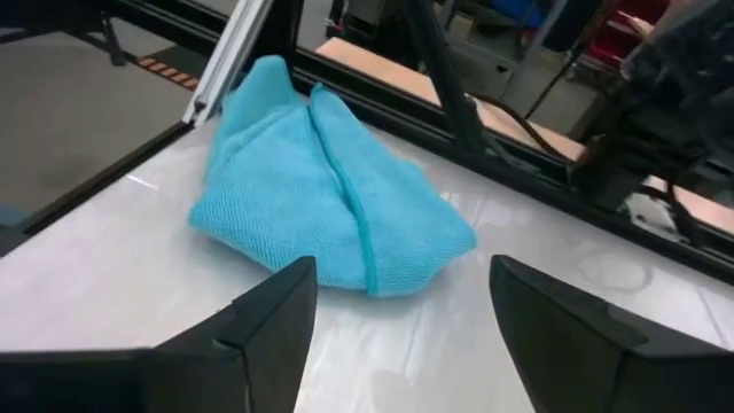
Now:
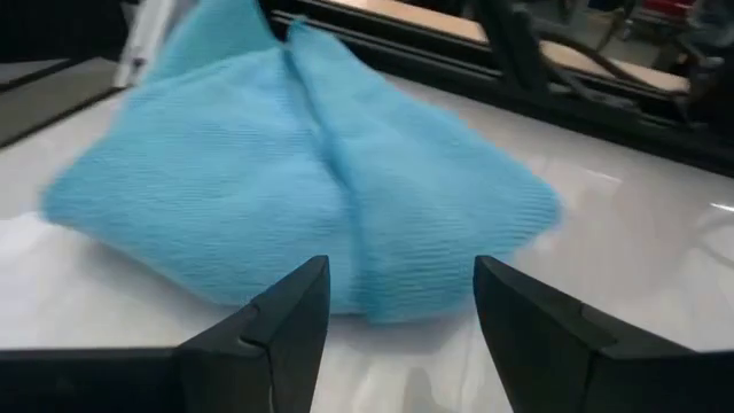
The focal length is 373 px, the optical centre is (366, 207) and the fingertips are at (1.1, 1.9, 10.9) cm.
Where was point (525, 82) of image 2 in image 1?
[469, 145]
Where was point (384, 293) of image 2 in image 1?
[379, 279]
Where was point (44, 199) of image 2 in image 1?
[190, 213]
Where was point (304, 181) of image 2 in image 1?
[332, 212]
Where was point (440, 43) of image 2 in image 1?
[412, 106]
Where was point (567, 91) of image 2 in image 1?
[496, 155]
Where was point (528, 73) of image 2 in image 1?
[471, 141]
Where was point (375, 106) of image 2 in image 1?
[371, 159]
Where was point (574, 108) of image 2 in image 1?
[499, 168]
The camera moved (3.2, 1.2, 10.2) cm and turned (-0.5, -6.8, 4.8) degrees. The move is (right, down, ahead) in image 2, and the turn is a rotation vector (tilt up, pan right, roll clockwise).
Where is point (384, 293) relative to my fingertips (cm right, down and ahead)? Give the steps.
Same point in image 1: (379, 279)
Lens distortion: small
Corrected for the turn = (379, 279) rotated by (0.5, 6.8, -4.8) degrees = (430, 273)
Disparity in x = 430 - 384 = 46 px
Pixels from centre = 430 - 366 = 64 px
Depth = (focal length × move right - pixels from centre × move ahead) / disparity = (373 × 3.2 - 64 × 10.2) / 46 = (1193.6 - 652.8) / 46 = 540.8 / 46 = 11.8 cm
Right of the camera = (x - centre x) × depth / focal length = (384 - 366) × 11.8 / 373 = 0.6 cm
Down from the camera = (y - centre y) × depth / focal length = (293 - 207) × 11.8 / 373 = 2.7 cm
From the fingertips = (right, down, depth) - fingertips = (0.6, 2.7, 11.8) - (1.1, 1.9, 10.9) = (-0.5, 0.8, 0.9) cm
Would the fingertips close on that exact spot? maybe
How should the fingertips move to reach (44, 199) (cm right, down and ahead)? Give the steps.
Same point in image 1: (190, 213)
Lens distortion: small
Corrected for the turn = (190, 213) rotated by (0.5, 6.8, -4.8) degrees = (242, 222)
Disparity in x = 242 - 44 = 198 px
Pixels from centre = 242 - 366 = -124 px
Depth = (focal length × move right - pixels from centre × move ahead) / disparity = (373 × 3.2 - (-124) × 10.2) / 198 = (1193.6 - (-1264.8)) / 198 = 2458.4 / 198 = 12.4 cm
Right of the camera ≈ -10.9 cm
Down from the camera ≈ -0.3 cm
From the fingertips = (right, down, depth) - fingertips = (-10.9, -0.3, 12.4) - (1.1, 1.9, 10.9) = (-12.0, -2.2, 1.5) cm
Would the fingertips close on that exact spot? no
